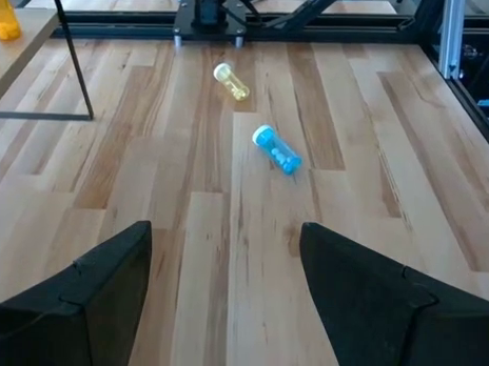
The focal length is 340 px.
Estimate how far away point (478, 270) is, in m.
0.312
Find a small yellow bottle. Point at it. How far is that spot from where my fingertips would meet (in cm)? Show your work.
Where the fingertips would meet: at (232, 239), depth ≈ 11.0 cm
Small yellow bottle: at (223, 73), depth ≈ 50.4 cm
Ahead = object depth − fingertip depth = 50.4 − 11.0 = 39.4 cm
Right of the fingertips ≈ 2.3 cm
Down from the fingertips ≈ -17.7 cm
Distance = √(ahead² + right² + down²) = √(39.4² + 2.3² + (-17.7)²) = 43.3 cm
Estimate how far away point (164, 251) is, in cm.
33.4
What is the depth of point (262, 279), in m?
0.313
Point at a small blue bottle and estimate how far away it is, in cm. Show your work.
Position in the image: (275, 146)
Edges: (257, 129), (296, 168)
Size in the image = √((296 − 257)² + (168 − 129)²) = 55 px
Real size ≈ 6.7 cm
Distance = focal length × real size ÷ size in the image = 340 × 6.7 ÷ 55 = 41.4 cm
